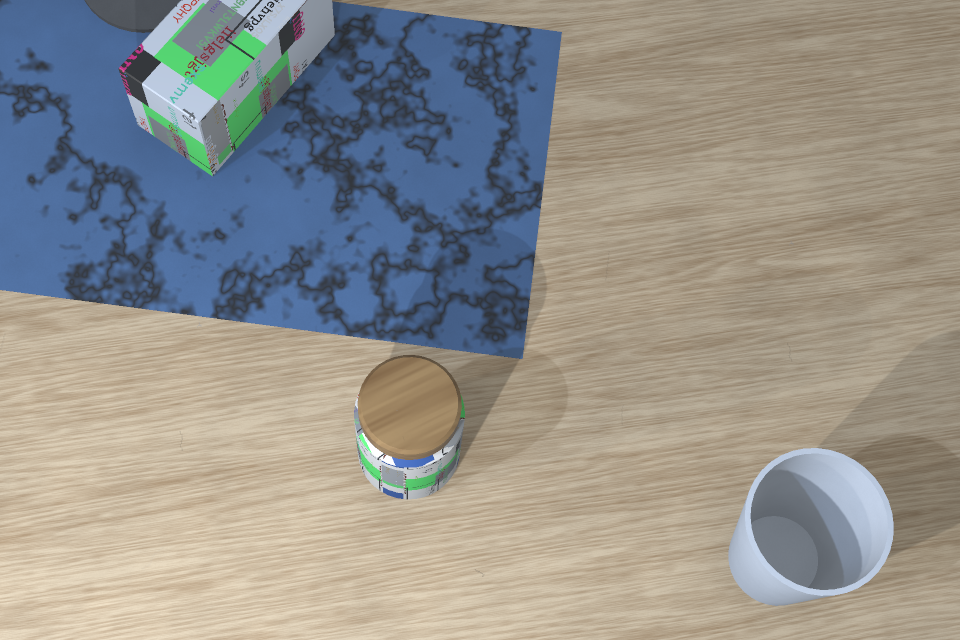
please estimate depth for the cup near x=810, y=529 approx. 0.894 m
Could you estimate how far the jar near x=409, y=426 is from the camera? approx. 0.811 m
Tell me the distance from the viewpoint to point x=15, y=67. approx. 0.982 m
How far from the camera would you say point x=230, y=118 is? approx. 0.931 m
